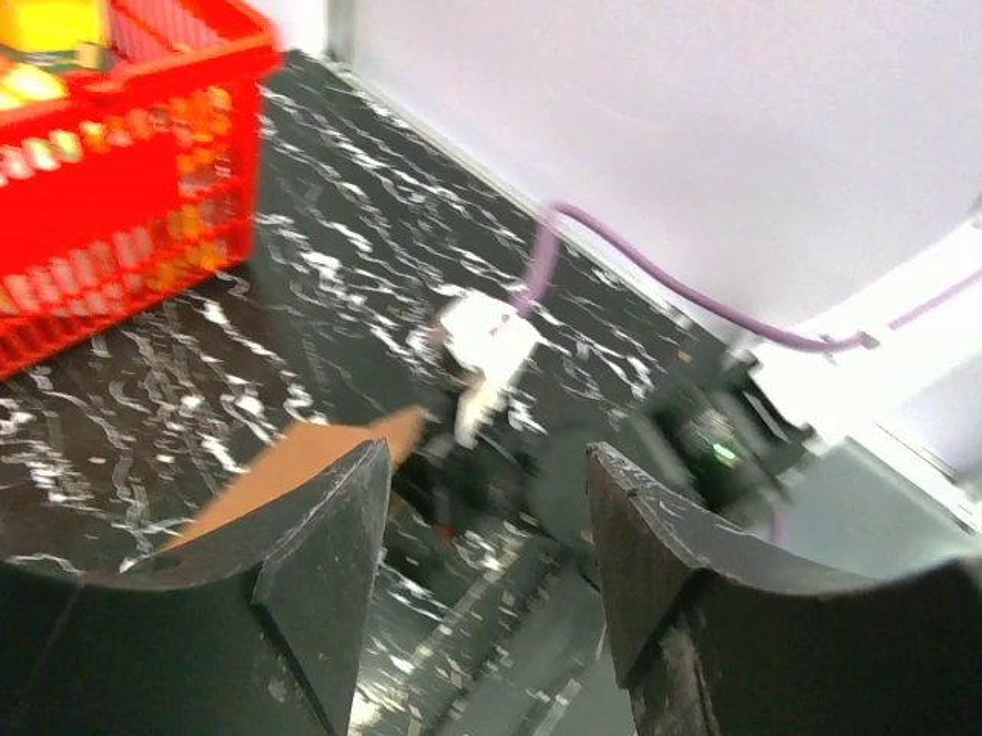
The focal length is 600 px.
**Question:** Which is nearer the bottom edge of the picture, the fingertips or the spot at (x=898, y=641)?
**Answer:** the spot at (x=898, y=641)

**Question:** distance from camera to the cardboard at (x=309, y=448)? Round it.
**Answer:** 45 centimetres

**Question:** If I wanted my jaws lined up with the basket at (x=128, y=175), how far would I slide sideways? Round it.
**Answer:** left: 27 centimetres

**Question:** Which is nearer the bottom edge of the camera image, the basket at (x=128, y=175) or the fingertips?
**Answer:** the fingertips

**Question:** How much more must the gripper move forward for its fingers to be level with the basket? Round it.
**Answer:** 31 centimetres

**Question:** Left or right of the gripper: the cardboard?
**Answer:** left

